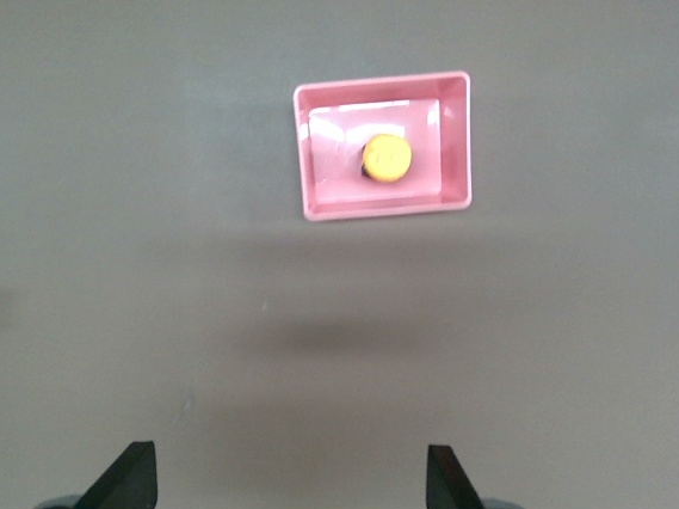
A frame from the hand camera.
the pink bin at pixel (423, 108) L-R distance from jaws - Right 10.7 centimeters
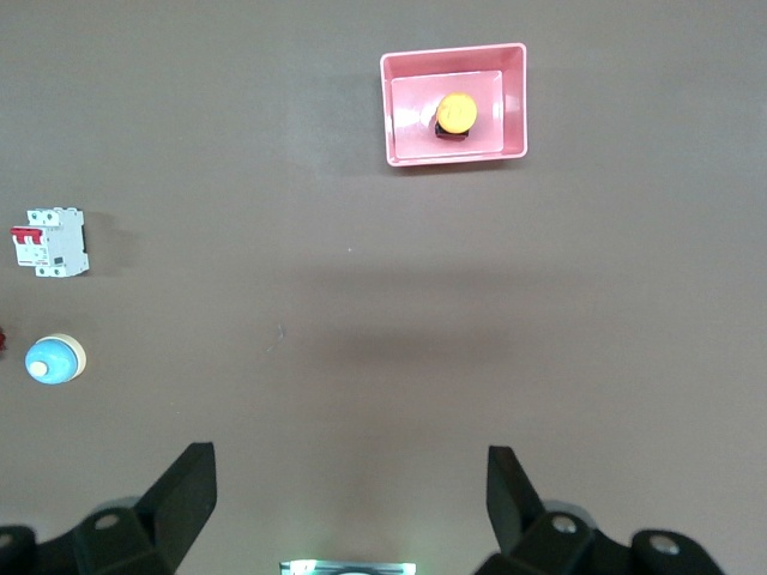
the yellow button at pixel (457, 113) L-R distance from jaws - Right 8.4 centimeters
